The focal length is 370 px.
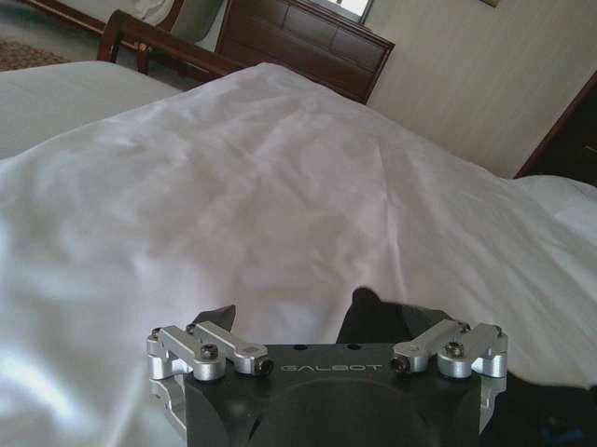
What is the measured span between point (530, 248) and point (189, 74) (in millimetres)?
3014

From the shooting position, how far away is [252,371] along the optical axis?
0.414 feet

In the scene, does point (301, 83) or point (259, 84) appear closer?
point (259, 84)

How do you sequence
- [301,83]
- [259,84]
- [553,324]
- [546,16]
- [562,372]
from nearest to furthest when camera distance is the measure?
[562,372], [553,324], [259,84], [301,83], [546,16]

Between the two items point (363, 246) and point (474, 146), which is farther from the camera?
point (474, 146)

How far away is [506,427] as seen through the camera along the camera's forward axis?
275mm

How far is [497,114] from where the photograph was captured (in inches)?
119.06

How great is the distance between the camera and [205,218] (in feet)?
1.099

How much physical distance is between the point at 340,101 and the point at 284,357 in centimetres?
108.5

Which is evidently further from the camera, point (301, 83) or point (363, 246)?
point (301, 83)

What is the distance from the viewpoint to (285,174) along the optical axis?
20.23 inches

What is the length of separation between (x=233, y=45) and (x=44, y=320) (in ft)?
8.960

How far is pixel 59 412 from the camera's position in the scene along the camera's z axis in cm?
17.5

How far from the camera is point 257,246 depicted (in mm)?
336

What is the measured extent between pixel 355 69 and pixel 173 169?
246.0 cm

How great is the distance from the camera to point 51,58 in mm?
2178

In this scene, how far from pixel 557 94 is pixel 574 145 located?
0.432 metres

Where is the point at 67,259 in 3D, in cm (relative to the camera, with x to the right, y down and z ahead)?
(-15.2, 2.0, 23.9)

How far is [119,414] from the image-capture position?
0.598 feet

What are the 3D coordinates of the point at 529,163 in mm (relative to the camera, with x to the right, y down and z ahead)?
(1956, -554, 3127)

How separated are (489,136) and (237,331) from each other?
3411 millimetres

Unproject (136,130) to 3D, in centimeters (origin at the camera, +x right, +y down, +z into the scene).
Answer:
(-20.8, -12.4, 46.6)

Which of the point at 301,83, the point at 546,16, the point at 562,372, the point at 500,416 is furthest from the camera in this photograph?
the point at 546,16
